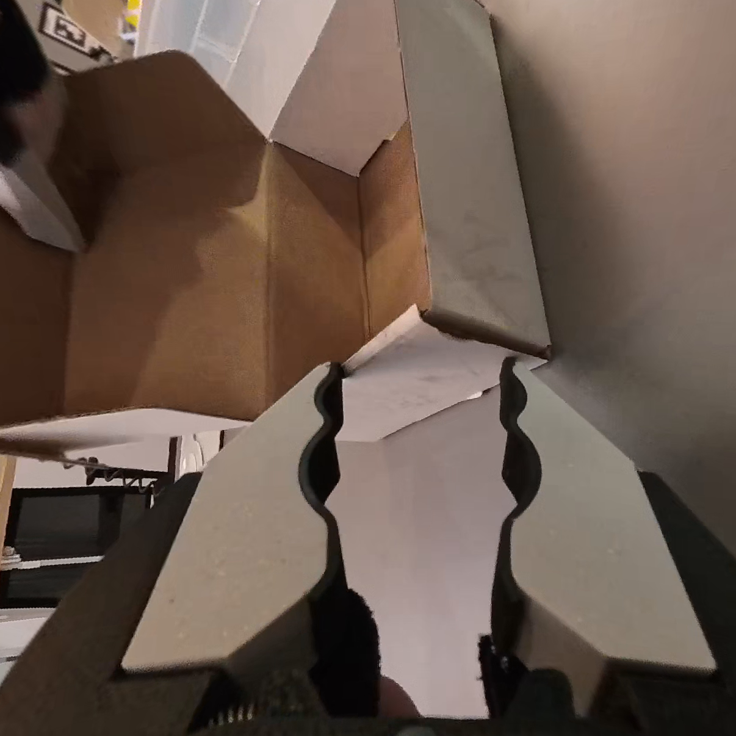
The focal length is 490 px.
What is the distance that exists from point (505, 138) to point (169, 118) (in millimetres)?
159

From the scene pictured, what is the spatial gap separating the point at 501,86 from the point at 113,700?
0.217 metres

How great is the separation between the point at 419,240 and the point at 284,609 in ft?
0.596

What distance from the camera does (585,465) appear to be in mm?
88

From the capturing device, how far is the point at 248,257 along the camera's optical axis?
0.785 feet

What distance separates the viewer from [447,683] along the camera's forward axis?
0.165 metres

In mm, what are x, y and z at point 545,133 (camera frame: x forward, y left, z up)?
(170, -62, 79)

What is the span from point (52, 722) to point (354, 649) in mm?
42

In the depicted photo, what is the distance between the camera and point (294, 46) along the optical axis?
362 mm

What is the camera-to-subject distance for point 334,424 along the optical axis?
0.421 ft

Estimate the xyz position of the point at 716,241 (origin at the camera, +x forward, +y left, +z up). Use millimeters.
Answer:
(114, -85, 30)

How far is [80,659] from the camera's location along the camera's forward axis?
6.3cm

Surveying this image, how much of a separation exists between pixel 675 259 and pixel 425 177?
0.231 feet

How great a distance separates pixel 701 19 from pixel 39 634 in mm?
191

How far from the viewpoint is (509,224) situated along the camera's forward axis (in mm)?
161

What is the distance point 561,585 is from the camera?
65mm

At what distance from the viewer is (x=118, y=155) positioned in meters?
0.265

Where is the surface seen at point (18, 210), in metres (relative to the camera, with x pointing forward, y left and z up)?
(0.225, 0.139, 0.062)
